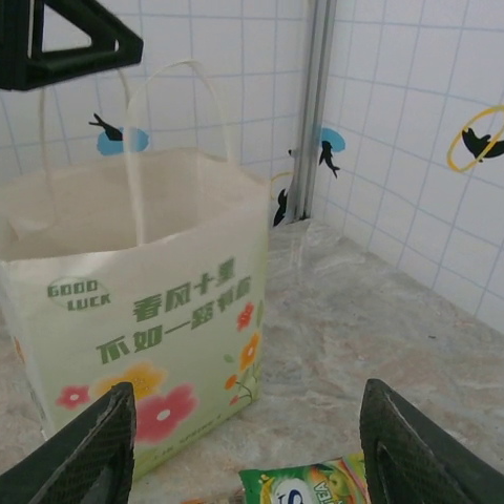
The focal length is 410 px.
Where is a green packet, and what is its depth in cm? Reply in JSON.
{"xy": [332, 482], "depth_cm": 35.8}
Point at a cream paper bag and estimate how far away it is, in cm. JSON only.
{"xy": [161, 314], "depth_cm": 28.5}
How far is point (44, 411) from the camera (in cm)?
29.6
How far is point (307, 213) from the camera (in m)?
0.917
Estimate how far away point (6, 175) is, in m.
0.596
